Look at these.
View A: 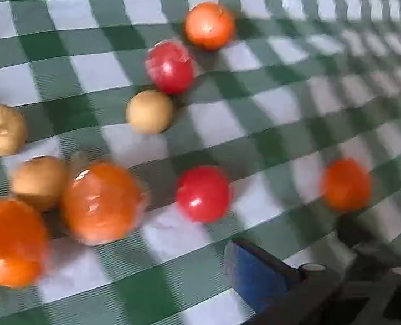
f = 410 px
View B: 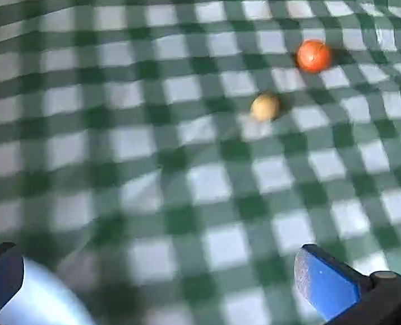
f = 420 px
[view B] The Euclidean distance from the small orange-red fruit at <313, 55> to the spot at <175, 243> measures 0.255 m.
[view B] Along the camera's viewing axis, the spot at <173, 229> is 0.323 m out.
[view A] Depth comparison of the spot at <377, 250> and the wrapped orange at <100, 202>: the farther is the spot at <377, 250>.
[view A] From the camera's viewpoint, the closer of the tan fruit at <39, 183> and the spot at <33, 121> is the tan fruit at <39, 183>.
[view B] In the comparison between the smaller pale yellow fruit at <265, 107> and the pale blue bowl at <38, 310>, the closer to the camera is the pale blue bowl.
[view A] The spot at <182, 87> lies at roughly 0.255 m from the camera.
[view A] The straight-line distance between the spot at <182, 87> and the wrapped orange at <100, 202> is 0.110 m.
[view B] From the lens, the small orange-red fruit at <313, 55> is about 0.432 m away.
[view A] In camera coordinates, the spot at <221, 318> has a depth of 0.195 m.
